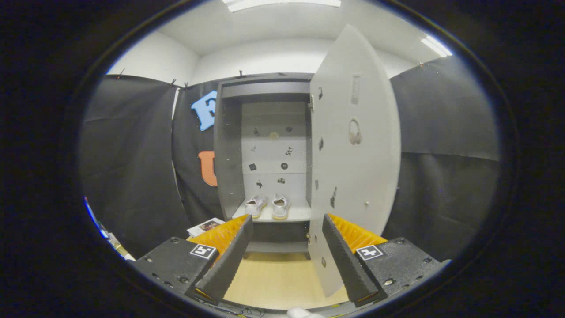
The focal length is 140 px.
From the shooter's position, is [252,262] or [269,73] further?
[269,73]

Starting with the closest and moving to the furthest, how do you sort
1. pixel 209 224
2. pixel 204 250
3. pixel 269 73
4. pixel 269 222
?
pixel 204 250 → pixel 269 222 → pixel 209 224 → pixel 269 73

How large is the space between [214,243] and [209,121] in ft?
3.54

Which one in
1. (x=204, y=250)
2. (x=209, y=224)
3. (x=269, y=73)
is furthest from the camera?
(x=269, y=73)

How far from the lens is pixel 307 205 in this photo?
683 mm

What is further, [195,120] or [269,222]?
[195,120]

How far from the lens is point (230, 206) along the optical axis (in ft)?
1.83

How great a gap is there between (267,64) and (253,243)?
1.62 m

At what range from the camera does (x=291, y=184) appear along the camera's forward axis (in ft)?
2.59

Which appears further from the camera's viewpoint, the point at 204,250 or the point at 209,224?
the point at 209,224

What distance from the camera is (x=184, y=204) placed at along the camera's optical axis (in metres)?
0.96

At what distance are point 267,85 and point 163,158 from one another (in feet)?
3.19

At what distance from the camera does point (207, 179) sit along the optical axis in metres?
0.96

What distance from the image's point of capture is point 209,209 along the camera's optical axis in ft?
3.16

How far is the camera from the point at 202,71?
3.457 feet

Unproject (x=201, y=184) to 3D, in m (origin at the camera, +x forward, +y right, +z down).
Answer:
(0.956, -0.651, 0.174)

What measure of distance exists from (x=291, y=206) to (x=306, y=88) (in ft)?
2.07

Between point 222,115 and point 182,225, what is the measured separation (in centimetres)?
107.7

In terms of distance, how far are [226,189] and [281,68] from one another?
1291 millimetres

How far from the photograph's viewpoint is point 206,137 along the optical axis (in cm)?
94.0

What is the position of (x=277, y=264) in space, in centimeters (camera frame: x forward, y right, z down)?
(56.4, -4.5, 57.8)

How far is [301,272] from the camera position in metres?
0.50

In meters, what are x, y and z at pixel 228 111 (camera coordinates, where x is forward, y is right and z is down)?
(0.583, -0.264, -0.279)
